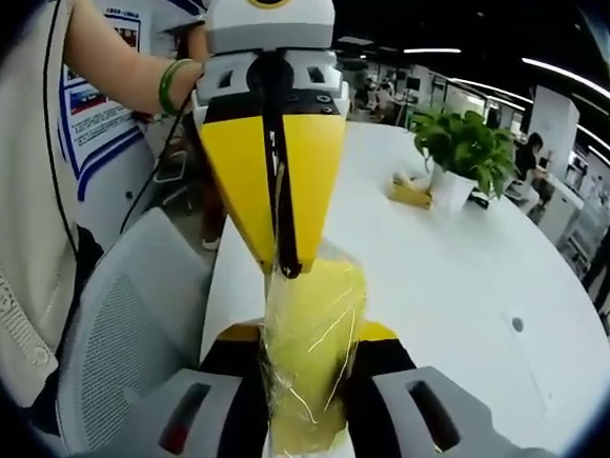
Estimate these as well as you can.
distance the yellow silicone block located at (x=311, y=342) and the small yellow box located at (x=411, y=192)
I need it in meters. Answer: It's about 0.61 metres.
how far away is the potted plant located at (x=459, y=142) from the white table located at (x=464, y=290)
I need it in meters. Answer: It's about 0.37 metres.
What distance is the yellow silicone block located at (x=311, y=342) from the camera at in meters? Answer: It's about 0.07 metres away.
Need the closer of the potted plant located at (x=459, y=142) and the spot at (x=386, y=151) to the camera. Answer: Going with the potted plant located at (x=459, y=142).
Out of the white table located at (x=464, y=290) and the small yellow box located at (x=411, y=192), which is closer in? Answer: The white table is closer.
